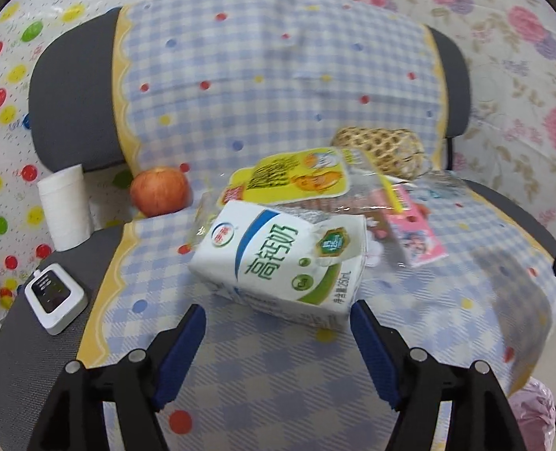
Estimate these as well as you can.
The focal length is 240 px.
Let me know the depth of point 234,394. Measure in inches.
4.4 in.
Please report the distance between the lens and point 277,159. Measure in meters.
0.258 m.
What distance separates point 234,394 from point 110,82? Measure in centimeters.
38.4 cm.
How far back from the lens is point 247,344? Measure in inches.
5.5 in.
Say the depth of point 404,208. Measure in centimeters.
20.1 cm.
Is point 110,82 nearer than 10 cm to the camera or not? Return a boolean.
False
